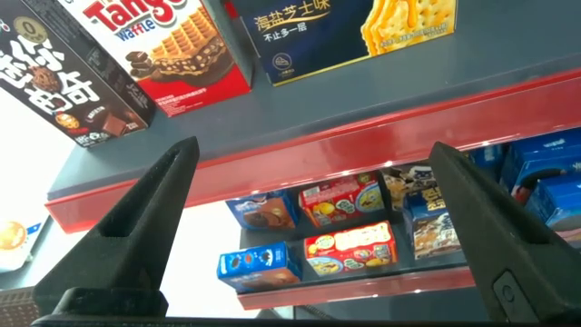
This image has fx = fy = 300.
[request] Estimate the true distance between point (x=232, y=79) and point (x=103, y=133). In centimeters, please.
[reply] The vector from point (x=232, y=79) to point (x=103, y=133) has a length of 14.2 cm.
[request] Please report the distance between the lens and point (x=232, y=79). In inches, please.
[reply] Relative to the camera, point (x=232, y=79) sits at a depth of 9.9 in.
